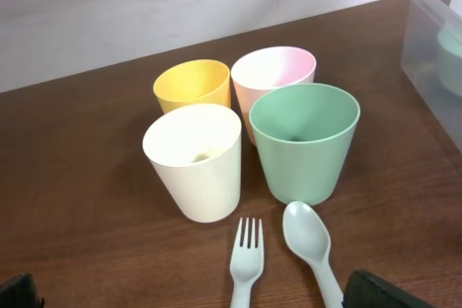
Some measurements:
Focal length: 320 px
Prompt: Is the fork seen at x=248, y=252 at a distance of less than 80 mm from the tips of the gripper fingers? Write 1 for yes and 0 for no.
Response: 0

Prompt: Where's the container seen at x=456, y=46 relative to you, gripper frame, all three ways?
Response: right 202 mm, then up 54 mm, then forward 195 mm

